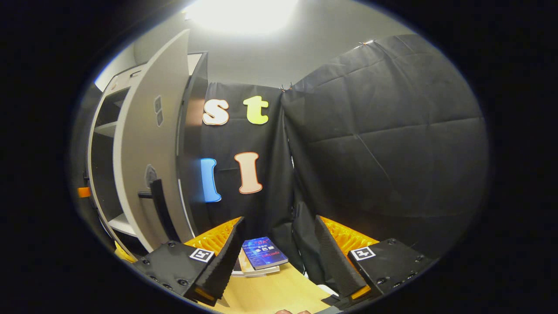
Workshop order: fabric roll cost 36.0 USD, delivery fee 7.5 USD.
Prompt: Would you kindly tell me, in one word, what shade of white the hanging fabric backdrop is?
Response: Black

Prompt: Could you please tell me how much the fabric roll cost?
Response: 36.0 USD

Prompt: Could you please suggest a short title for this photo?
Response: Robot Gripper Facing a Lettered Backdrop

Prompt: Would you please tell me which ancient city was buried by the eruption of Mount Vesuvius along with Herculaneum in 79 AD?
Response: Pompeii was buried along with Herculaneum when Mount Vesuvius erupted in 79 AD.

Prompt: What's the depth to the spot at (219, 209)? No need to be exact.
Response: 762mm

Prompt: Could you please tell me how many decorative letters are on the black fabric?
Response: Four letters

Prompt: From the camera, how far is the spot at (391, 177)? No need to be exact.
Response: 403mm

